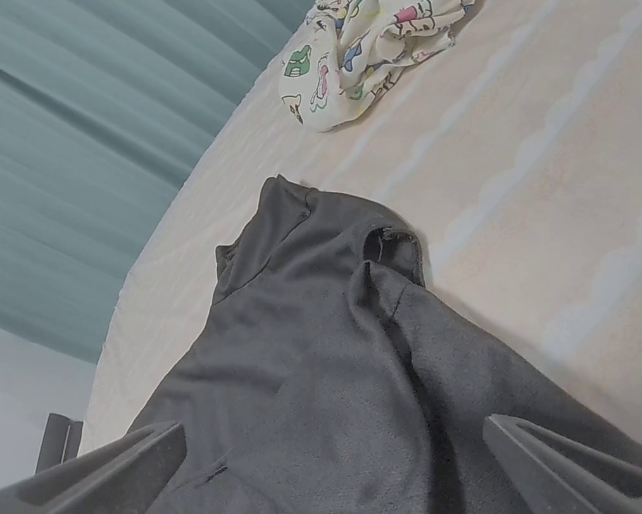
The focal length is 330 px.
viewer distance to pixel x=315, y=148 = 36.2 cm.
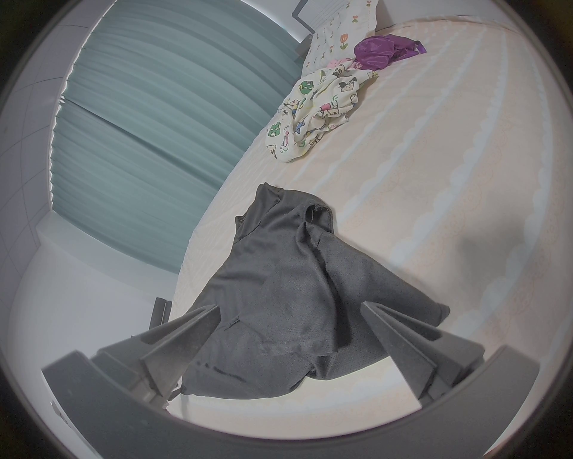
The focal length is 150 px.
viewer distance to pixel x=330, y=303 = 12.4 cm.
